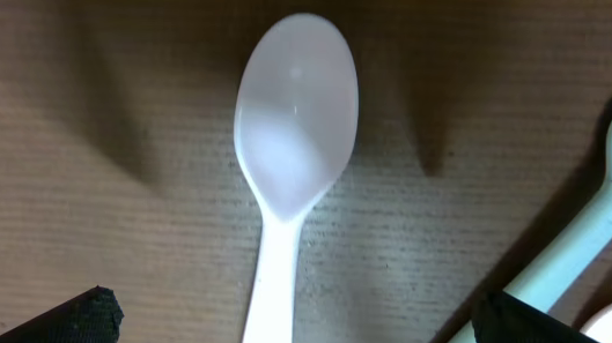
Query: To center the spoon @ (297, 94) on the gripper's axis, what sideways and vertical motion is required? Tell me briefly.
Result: Shift 0.2 centimetres to the right and 4.8 centimetres up.
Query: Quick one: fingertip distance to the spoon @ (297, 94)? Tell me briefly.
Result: Straight-line range from the fingertips to the spoon @ (297, 94): 5.6 centimetres.
